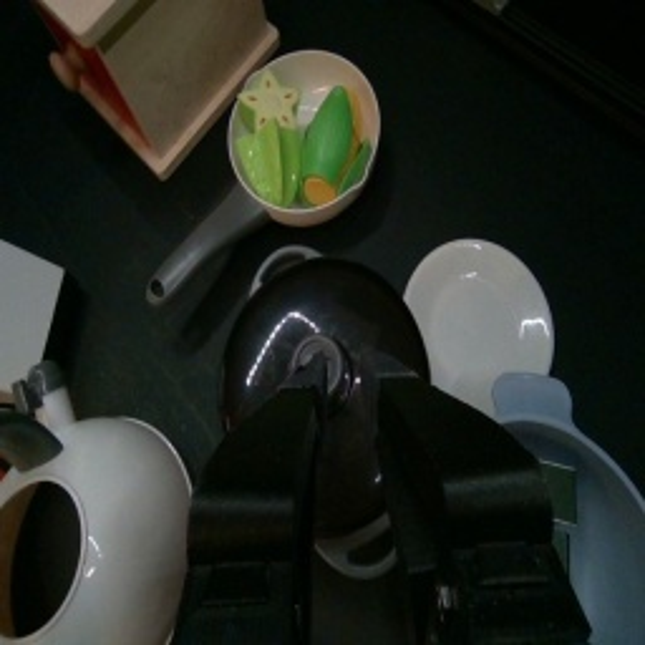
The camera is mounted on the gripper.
Input: depth of the white plate at (479, 308)
Give it in centimetres. Number only.
Output: 26.6
Input: depth of the spot at (333, 114)
Give it in centimetres. Number only.
Output: 28.2
Input: How far back from the lens is the spot at (628, 215)? Give it in centimetres. Number only.
Output: 27.6
Input: Of the spot at (510, 117) and the spot at (500, 457), is the latter farther from the camera?
Output: No
Input: Which object has the greater depth, the spot at (165, 588) or the spot at (545, 361)?
Output: spot at (545, 361)
